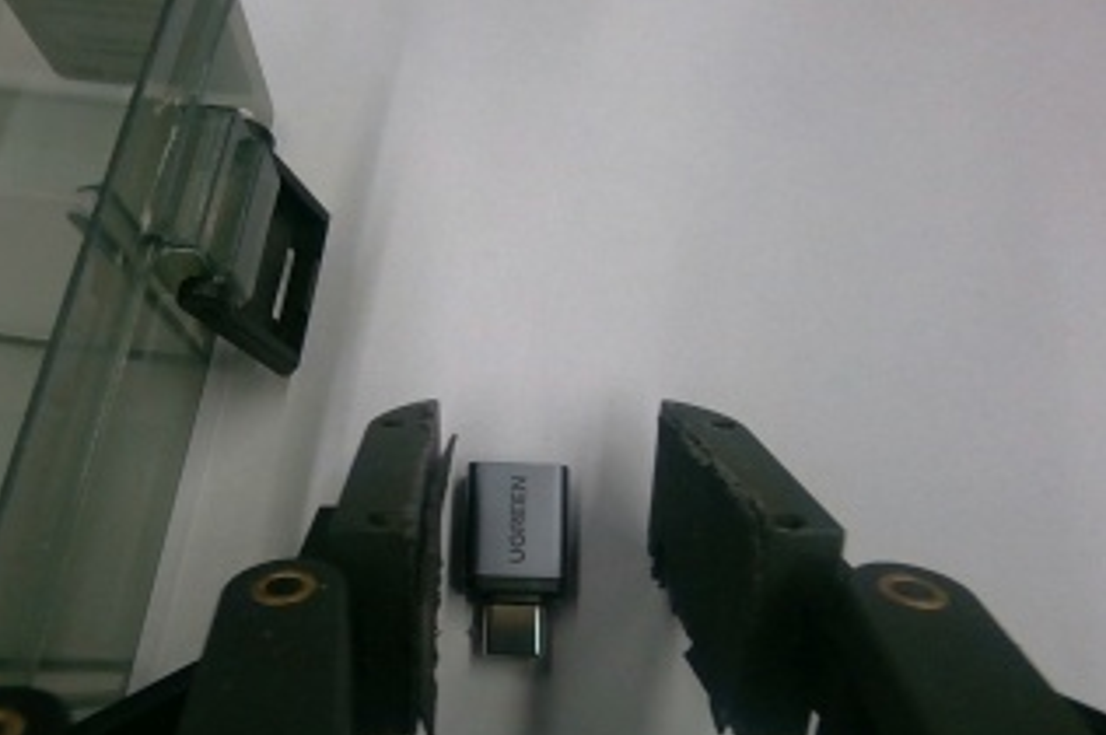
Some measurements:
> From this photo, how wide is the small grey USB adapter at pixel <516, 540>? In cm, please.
1.4
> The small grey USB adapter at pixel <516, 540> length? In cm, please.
2.6
